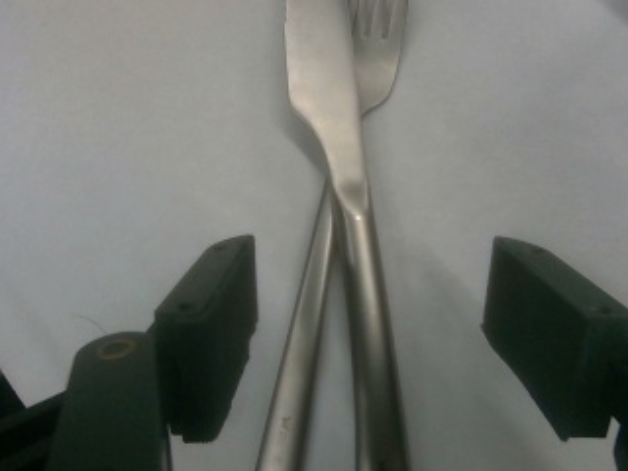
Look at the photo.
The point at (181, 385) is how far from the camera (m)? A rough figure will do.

The depth is 0.07 metres.

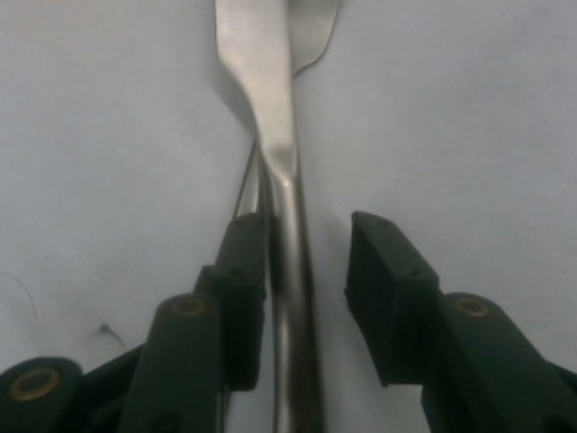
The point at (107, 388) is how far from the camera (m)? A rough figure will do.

The depth is 0.06 metres.

